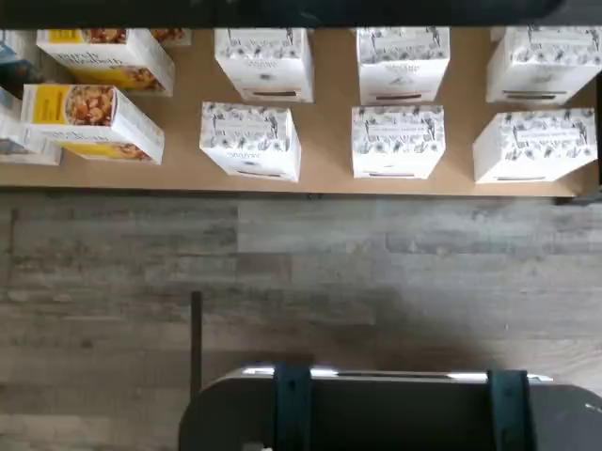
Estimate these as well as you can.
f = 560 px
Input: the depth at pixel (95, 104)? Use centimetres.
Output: 77.8 centimetres.
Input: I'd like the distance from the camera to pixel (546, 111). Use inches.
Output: 29.2 inches.
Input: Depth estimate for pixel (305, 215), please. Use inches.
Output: 39.9 inches.
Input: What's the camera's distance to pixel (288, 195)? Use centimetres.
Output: 102.1 centimetres.
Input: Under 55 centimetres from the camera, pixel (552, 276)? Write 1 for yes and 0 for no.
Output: 0
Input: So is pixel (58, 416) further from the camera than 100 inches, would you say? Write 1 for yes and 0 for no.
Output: 0
